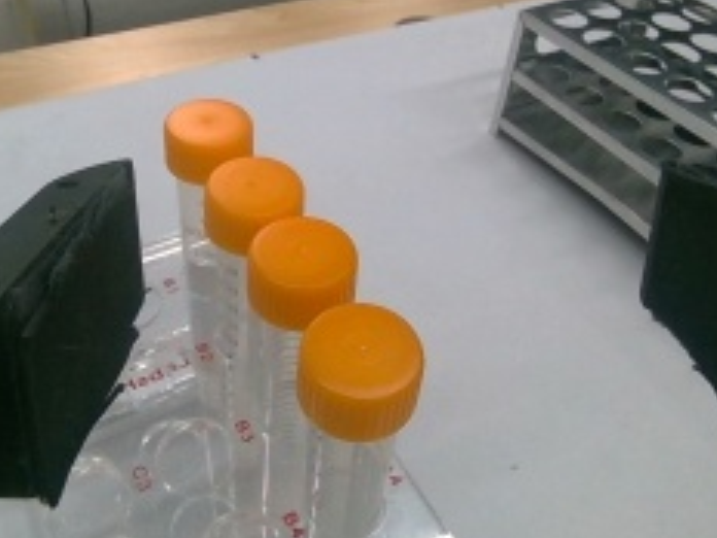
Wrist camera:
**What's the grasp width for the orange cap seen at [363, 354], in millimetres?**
Maybe 19 mm.

